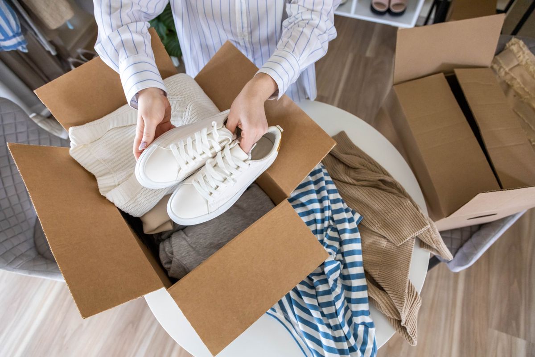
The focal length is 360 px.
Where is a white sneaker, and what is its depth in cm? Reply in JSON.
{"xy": [222, 180], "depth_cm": 70.8}
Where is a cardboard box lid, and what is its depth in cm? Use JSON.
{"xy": [84, 231], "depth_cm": 63.9}
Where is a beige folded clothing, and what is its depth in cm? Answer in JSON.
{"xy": [384, 231], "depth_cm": 83.8}
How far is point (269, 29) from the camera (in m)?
0.925
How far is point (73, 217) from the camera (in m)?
0.647
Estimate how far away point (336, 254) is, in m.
0.834
